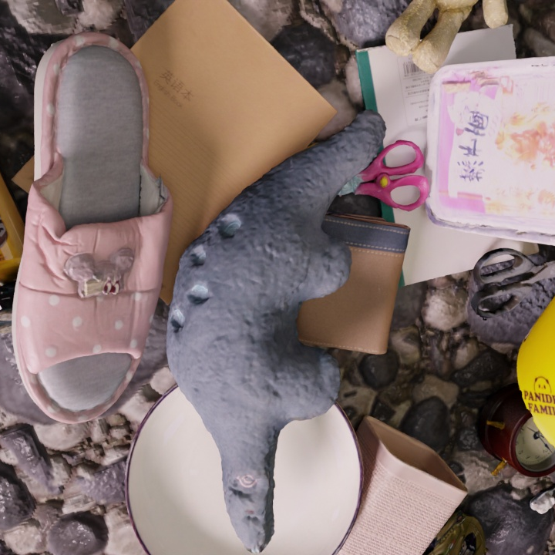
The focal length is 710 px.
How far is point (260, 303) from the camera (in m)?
0.499
